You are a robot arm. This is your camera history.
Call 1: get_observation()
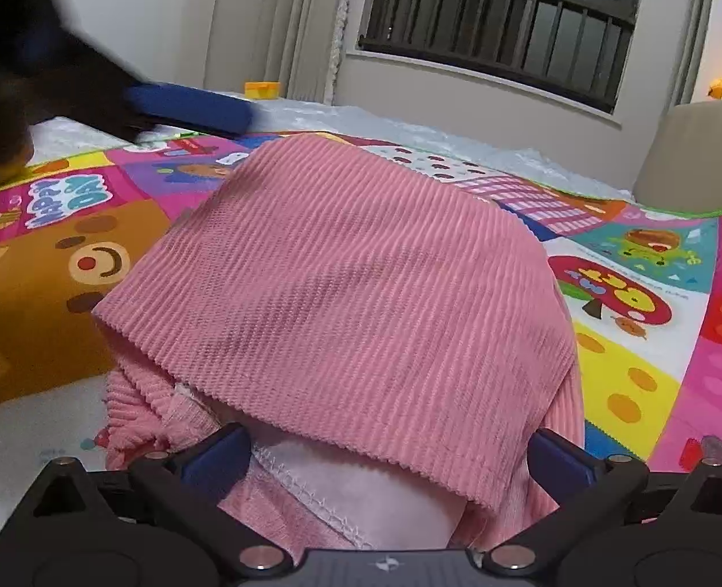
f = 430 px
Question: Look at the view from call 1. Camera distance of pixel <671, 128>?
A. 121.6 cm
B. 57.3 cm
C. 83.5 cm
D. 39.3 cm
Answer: C

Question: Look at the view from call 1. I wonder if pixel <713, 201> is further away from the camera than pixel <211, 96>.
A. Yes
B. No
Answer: A

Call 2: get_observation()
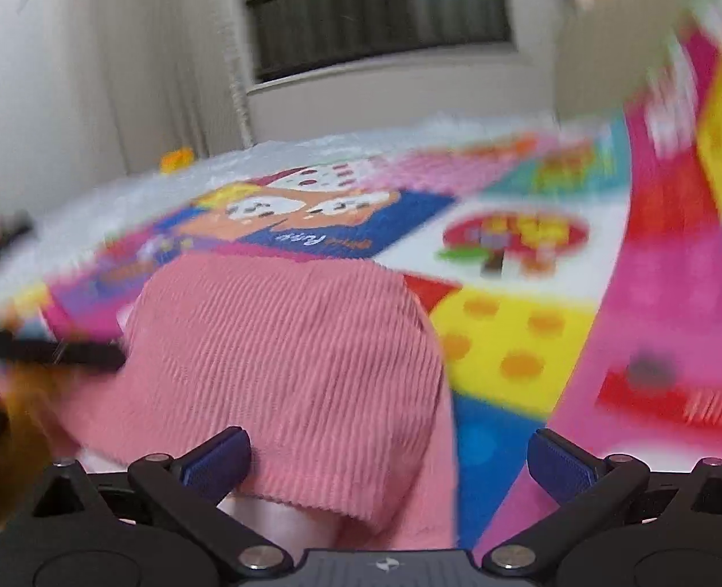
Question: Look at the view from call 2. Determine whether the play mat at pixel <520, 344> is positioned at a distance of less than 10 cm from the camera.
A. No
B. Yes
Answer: A

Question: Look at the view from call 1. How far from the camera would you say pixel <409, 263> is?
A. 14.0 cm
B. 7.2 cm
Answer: A

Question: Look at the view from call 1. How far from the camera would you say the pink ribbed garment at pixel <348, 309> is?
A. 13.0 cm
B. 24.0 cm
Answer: A

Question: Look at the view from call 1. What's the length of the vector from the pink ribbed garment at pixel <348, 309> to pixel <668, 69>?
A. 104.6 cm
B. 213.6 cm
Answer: B

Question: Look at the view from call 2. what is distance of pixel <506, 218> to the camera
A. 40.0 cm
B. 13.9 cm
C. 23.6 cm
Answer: A

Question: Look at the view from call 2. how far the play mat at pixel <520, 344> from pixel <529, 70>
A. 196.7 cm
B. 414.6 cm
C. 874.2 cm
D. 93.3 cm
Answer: A

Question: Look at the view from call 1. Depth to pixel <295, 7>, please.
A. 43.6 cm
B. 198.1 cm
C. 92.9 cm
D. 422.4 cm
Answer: B

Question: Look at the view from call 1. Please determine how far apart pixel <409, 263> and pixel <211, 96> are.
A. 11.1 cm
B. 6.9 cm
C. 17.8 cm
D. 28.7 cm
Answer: A

